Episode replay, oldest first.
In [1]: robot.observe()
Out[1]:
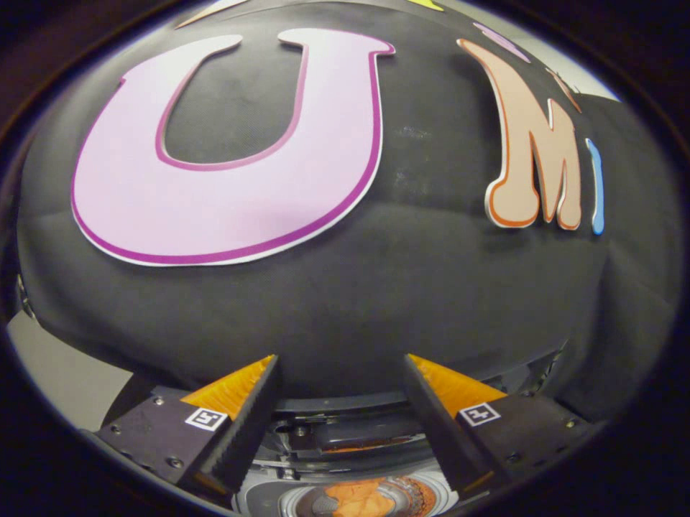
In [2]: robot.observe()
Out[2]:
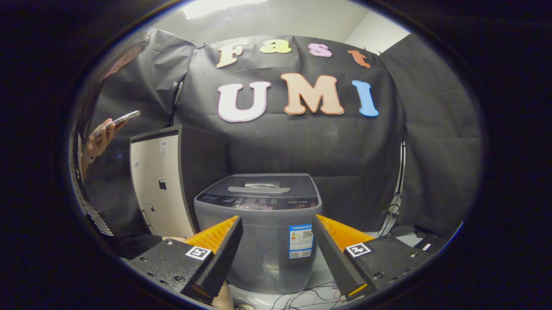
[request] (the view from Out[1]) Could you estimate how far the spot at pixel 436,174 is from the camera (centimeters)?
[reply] approx. 19.1 cm
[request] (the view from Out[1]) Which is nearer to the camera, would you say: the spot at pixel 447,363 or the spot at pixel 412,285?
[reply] the spot at pixel 412,285
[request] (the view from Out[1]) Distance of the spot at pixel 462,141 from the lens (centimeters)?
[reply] approx. 18.8 cm
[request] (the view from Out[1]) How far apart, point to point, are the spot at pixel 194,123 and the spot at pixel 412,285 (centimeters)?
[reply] approx. 25.3 cm
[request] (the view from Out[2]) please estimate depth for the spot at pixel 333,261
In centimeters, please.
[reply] approx. 7.2 cm
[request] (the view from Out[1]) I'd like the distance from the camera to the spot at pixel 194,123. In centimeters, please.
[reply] approx. 12.5 cm
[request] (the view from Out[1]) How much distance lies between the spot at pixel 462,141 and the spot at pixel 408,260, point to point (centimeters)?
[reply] approx. 15.2 cm
